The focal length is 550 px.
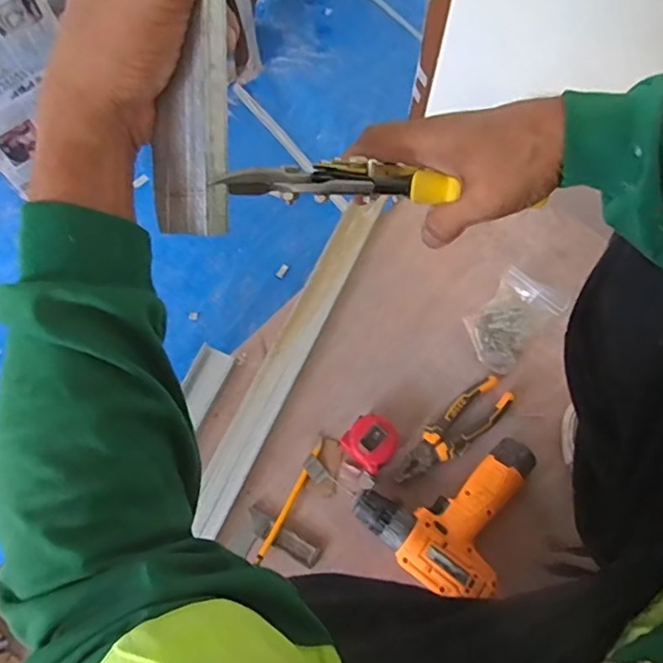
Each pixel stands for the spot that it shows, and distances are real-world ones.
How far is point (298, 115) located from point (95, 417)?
179.2 cm

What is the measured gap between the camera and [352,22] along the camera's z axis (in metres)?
2.022

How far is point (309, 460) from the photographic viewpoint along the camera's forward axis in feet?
2.312

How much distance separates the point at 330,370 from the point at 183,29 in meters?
0.538

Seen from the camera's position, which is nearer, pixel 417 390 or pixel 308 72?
pixel 417 390

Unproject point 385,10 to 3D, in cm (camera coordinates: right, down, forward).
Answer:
(20.5, -120.9, 206.0)

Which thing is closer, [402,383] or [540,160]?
[540,160]

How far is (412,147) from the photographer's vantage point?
36.5cm

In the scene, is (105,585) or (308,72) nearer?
(105,585)

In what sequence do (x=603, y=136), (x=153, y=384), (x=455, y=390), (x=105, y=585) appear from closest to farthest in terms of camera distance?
(x=105, y=585)
(x=153, y=384)
(x=603, y=136)
(x=455, y=390)

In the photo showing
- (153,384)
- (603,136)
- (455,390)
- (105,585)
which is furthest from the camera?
(455,390)

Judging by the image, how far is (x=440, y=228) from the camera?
1.217ft

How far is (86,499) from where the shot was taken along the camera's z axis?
0.829ft

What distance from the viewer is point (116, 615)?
0.236 m

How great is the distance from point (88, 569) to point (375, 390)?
53.2 centimetres

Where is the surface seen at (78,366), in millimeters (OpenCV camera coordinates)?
(-122, 17, 264)

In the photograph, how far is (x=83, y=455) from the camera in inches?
10.12

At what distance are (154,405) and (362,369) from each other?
0.489m

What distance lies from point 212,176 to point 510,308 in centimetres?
57.1

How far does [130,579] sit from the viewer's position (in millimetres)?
242

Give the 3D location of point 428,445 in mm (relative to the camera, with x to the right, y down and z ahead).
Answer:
(124, 146, 699)

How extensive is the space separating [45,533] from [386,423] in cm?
49.1

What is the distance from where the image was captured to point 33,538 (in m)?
0.244
